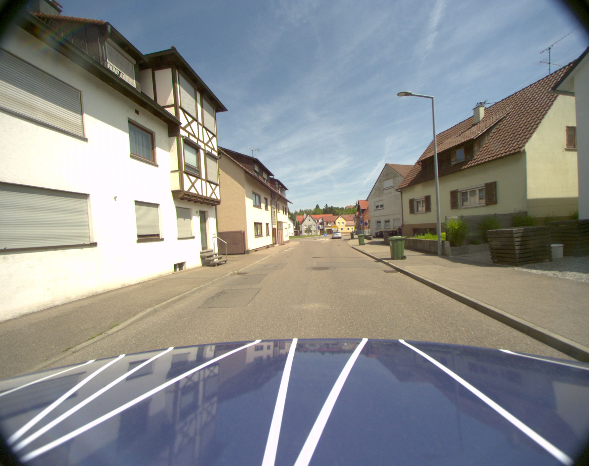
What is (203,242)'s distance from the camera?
37.0 feet

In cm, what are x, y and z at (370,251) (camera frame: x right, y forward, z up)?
(533, 1468, -115)

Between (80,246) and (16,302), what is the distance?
166 cm

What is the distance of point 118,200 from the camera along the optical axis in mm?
6587

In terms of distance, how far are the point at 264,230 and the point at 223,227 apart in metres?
4.79

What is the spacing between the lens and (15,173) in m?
4.42

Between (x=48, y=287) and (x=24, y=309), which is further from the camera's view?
(x=48, y=287)

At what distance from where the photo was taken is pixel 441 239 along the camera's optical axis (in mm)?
11442

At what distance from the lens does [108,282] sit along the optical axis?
6145 mm

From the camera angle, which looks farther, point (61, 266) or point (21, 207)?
point (61, 266)

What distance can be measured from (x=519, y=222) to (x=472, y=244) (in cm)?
314

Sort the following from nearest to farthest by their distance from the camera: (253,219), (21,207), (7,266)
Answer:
(7,266) < (21,207) < (253,219)

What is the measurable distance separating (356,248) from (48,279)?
17177 mm

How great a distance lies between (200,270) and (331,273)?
640 centimetres

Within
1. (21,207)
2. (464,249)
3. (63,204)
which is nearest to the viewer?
(21,207)

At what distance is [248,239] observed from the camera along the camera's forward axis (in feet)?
55.1

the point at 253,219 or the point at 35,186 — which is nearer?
the point at 35,186

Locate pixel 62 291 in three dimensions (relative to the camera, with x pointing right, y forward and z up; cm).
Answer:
(-573, 508, -137)

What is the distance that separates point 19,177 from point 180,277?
524 cm

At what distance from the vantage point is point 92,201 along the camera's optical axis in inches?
230

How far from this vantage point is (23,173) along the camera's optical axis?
4528 millimetres

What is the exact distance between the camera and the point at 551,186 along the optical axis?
1101 cm

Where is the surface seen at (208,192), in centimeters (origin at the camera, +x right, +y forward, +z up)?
(-448, 1067, 219)
